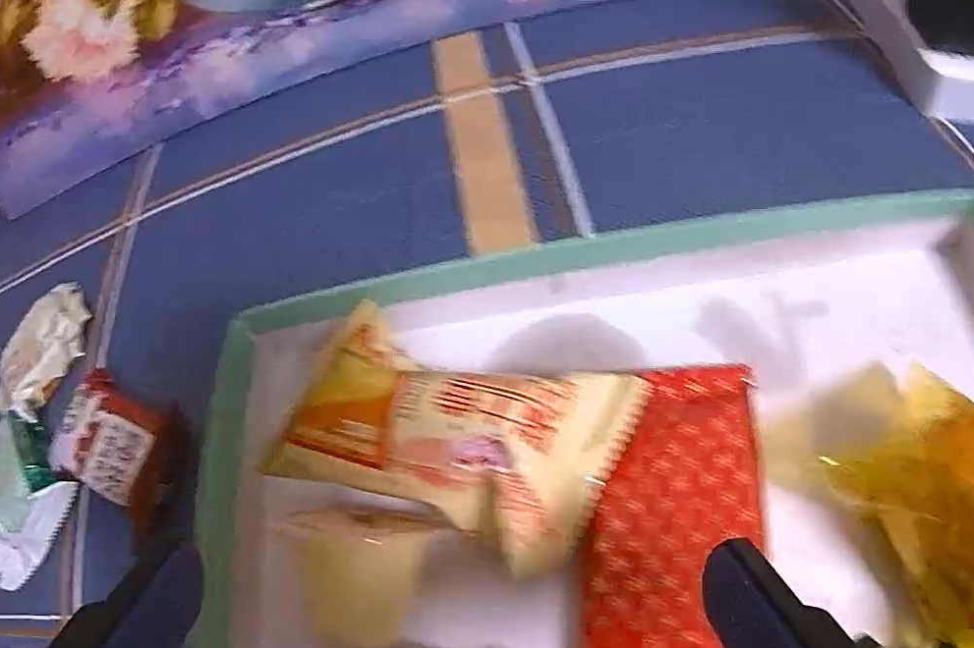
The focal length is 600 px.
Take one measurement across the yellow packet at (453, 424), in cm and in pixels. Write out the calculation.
Physical span ≈ 9.2 cm
Endpoints: (317, 369), (600, 485)
Span in the image = sqrt((600 - 317)^2 + (485 - 369)^2) = 306 px
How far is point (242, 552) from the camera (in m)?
0.192
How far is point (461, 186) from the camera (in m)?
0.258
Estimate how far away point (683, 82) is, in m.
0.255
